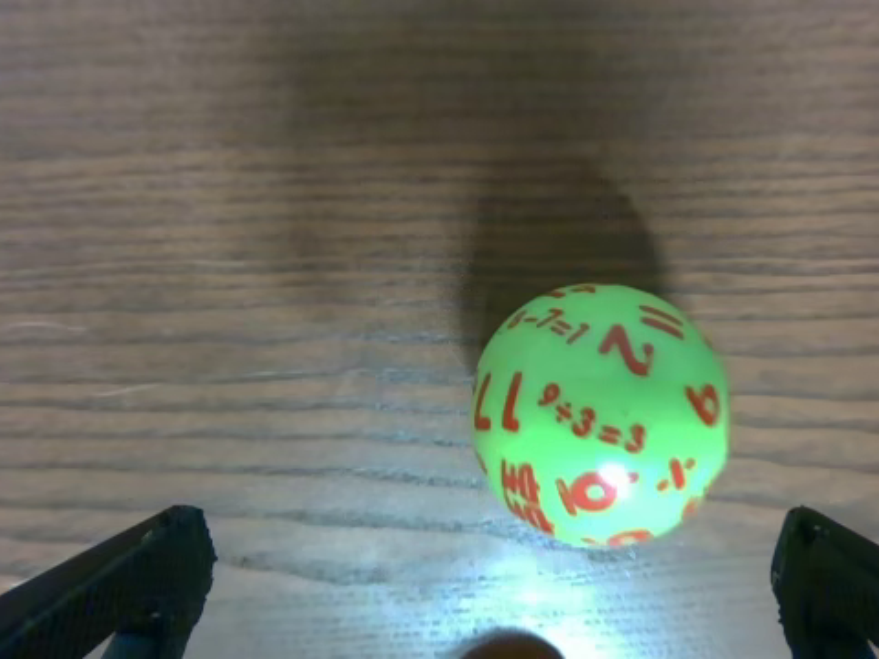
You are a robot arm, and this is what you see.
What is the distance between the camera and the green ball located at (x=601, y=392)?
0.125 m or so.

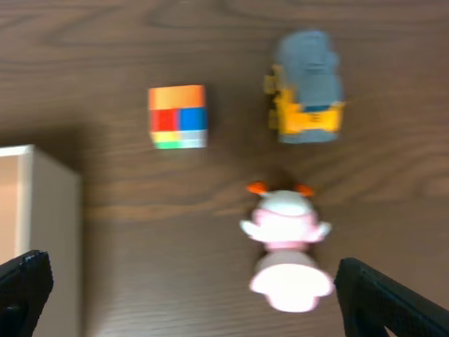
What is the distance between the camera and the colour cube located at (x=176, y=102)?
0.301 m or so.

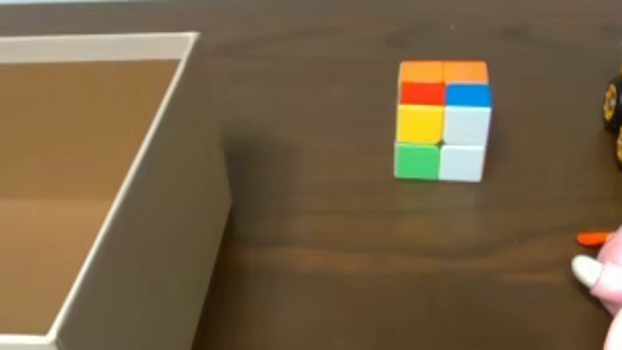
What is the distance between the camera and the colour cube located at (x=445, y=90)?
0.353 m or so.

